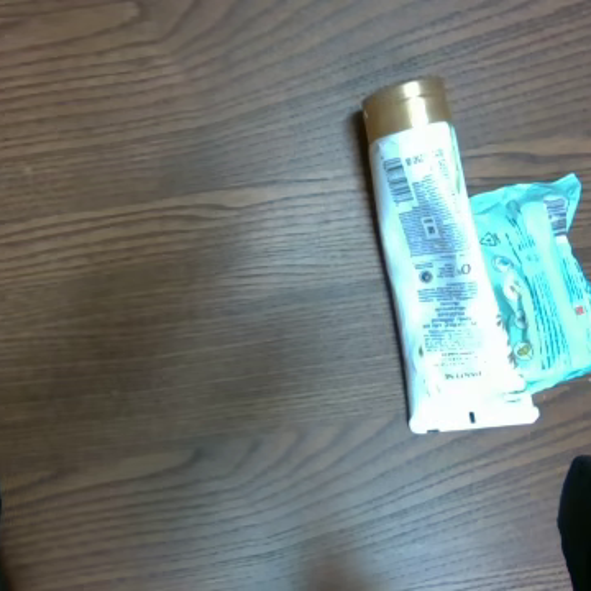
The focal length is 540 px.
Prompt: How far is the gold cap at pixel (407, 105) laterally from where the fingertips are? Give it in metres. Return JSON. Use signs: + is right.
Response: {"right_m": 0.076}

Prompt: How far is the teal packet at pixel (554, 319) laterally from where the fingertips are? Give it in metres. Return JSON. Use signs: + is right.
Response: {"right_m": 0.171}

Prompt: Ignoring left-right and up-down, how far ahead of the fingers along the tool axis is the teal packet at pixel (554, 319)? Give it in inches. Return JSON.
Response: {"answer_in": 8.3}

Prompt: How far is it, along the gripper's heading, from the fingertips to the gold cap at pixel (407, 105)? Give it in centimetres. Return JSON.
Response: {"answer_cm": 23.9}

